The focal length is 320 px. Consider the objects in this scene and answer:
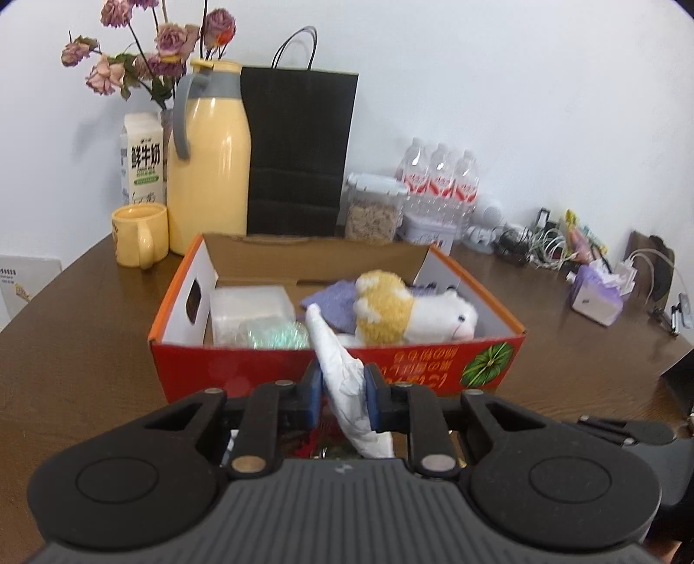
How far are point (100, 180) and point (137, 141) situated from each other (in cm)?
30.8

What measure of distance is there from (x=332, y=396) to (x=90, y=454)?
0.097 m

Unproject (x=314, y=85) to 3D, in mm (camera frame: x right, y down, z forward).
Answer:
(-55, -368, 498)

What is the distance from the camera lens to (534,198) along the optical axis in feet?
2.448

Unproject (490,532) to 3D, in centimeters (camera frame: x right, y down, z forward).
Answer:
(2.4, 4.0, 3.8)

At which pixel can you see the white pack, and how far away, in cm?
(345, 382), 13.3 cm

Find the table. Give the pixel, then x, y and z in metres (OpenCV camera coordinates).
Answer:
(86, 329), at (-0.295, 0.045, 0.282)

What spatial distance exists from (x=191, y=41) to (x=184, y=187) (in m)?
0.257

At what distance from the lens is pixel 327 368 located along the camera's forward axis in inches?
5.35

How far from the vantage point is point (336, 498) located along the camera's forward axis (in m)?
0.050

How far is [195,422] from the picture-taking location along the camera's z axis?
7.3 cm

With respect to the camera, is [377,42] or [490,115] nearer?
[377,42]

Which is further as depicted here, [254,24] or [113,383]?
[254,24]

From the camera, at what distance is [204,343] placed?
30.4 centimetres

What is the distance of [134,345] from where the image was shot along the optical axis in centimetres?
28.1

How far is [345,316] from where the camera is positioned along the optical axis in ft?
1.230

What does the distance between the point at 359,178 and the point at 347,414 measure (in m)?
0.547

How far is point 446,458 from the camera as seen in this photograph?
6.1cm

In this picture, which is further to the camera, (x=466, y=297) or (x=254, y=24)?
(x=254, y=24)
